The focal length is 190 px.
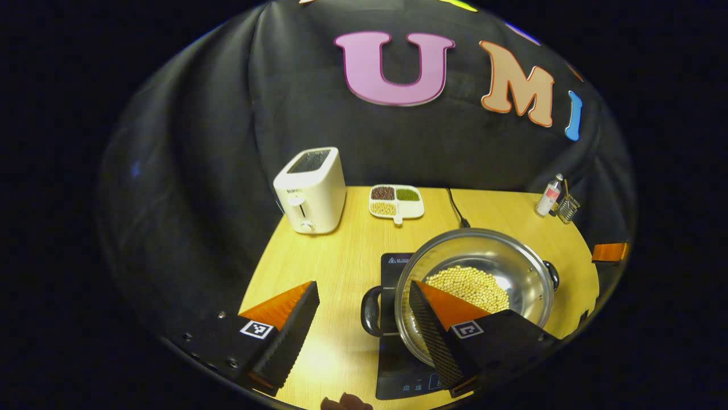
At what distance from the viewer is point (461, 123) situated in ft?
1.35

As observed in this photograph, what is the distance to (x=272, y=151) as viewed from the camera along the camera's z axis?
19.02 inches

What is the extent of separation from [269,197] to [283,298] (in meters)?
0.56

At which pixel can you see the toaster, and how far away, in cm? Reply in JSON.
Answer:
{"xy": [311, 191], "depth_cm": 32.7}

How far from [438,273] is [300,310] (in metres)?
0.23

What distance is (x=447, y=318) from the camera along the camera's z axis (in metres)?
0.08

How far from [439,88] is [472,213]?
421 mm

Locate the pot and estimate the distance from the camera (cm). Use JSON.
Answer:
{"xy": [500, 267], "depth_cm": 22.7}

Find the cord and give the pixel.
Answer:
(456, 210)

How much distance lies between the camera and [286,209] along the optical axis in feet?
1.16

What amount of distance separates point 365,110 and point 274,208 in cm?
48.9

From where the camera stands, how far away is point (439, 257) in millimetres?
244

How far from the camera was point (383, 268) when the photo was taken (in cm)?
29.7

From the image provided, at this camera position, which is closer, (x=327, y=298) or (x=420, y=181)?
(x=327, y=298)

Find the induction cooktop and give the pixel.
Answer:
[398,364]

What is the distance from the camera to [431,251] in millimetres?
224

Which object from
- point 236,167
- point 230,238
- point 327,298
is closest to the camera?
point 327,298

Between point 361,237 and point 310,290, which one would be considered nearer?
point 310,290

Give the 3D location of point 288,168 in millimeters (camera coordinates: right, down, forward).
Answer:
(-160, -97, 356)

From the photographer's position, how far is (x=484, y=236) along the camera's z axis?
23.1 centimetres

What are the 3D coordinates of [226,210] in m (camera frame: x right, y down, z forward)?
(-0.405, 0.007, 0.427)
